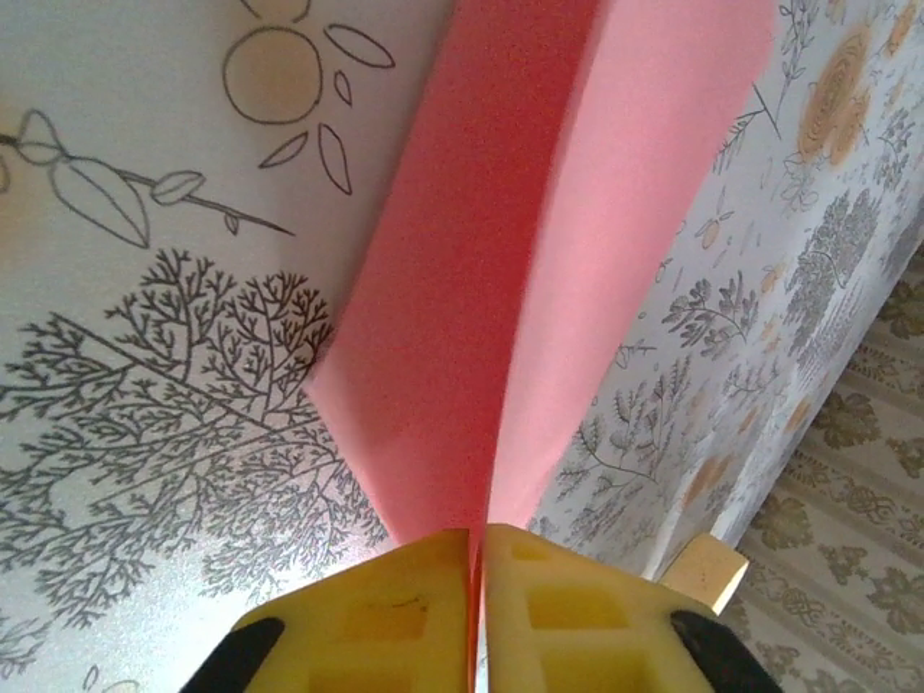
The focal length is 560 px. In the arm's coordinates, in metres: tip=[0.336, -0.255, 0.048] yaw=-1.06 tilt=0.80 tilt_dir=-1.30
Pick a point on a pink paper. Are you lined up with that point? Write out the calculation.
Pink paper: at (419, 378)
Going straight down, the gripper lands at: (441, 521)
Gap right in the picture ~ 0.003 m
Gap up in the picture ~ 0.027 m
Picture right, in the arm's axes = (cos(yaw), sin(yaw)) = (cos(-1.06), sin(-1.06)) = (0.489, -0.872)
Picture up, in the arm's axes = (-sin(yaw), cos(yaw)) = (0.872, 0.489)
Move = gap right * picture right + gap up * picture up = 0.003 * (0.489, -0.872) + 0.027 * (0.872, 0.489) = (0.025, 0.011) m
New position = tip + move = (0.336, -0.255) + (0.025, 0.011) = (0.361, -0.244) m
Length of the move = sqrt(0.025**2 + 0.011**2) = 0.027 m
Lined up (within 0.02 m)? 0.027 >= 0.02, so no
